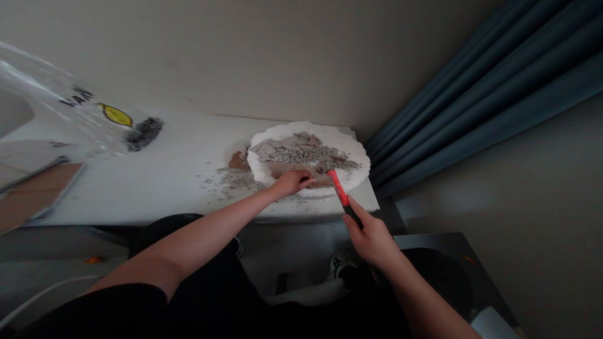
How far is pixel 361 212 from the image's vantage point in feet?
0.887

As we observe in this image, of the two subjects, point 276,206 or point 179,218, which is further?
point 276,206

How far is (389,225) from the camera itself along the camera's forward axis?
0.861 meters

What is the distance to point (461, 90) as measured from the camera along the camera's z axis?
16.03 inches

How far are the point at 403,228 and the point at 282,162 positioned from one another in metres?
0.867

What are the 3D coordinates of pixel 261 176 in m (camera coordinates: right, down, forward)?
(-0.116, 0.028, 0.476)

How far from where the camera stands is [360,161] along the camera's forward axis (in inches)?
22.13

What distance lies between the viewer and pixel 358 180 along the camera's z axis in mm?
510

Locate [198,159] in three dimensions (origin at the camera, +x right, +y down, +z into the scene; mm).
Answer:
(-368, -45, 621)

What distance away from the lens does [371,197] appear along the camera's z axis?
575 mm

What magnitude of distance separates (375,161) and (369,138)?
19.4cm

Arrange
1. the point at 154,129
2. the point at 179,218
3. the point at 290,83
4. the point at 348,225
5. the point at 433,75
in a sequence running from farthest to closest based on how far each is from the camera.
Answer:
the point at 290,83
the point at 154,129
the point at 433,75
the point at 179,218
the point at 348,225

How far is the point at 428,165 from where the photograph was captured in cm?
53.2

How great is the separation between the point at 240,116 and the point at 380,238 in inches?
33.78

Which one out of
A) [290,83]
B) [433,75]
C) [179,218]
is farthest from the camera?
[290,83]

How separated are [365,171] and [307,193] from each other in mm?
241

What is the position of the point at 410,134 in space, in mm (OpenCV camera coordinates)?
(441, -188, 590)

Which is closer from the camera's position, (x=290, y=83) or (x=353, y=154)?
(x=353, y=154)

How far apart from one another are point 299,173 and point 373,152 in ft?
2.125

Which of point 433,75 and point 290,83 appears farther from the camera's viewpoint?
point 290,83

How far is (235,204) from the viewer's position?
0.350 m

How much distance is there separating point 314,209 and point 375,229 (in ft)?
1.011

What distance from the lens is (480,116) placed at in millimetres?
365
